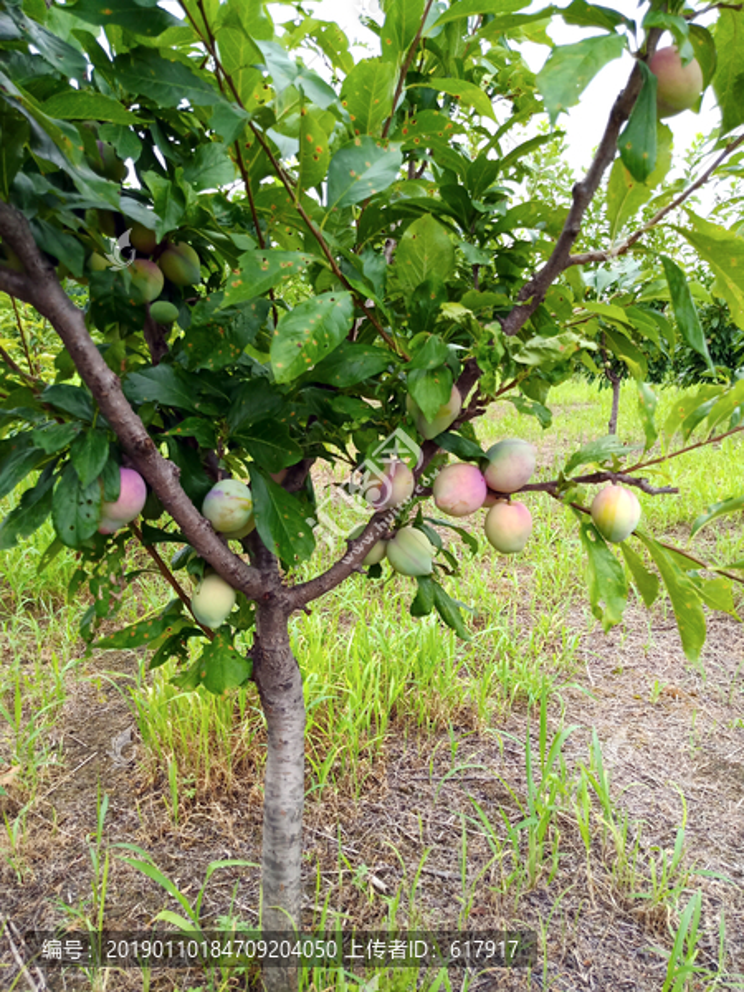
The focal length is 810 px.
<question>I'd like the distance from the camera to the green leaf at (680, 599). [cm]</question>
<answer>72</answer>
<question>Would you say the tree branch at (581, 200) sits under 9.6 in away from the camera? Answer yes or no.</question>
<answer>No.</answer>
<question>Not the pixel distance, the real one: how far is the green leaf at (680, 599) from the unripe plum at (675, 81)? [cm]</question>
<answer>42</answer>
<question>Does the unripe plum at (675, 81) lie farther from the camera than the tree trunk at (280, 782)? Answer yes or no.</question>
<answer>No.</answer>
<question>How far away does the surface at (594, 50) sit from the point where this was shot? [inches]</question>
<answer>19</answer>
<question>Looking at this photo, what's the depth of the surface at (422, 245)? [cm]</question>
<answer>67</answer>
